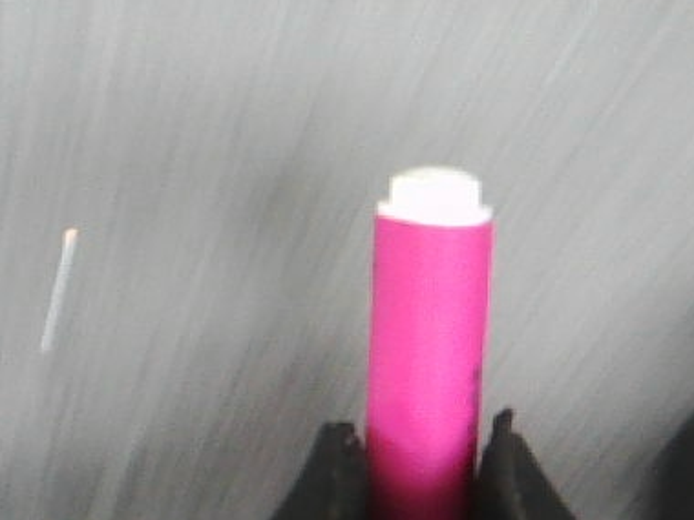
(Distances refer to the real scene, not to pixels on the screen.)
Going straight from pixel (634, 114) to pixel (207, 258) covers 11.8 centimeters.
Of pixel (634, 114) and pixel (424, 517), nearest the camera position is pixel (424, 517).
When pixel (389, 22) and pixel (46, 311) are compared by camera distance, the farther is pixel (389, 22).
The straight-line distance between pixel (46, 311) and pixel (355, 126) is 8.1 centimeters.
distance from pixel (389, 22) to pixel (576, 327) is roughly 8.9 centimeters
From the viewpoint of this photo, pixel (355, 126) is 21.8 centimeters away.
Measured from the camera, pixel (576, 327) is 21.7 centimeters away.
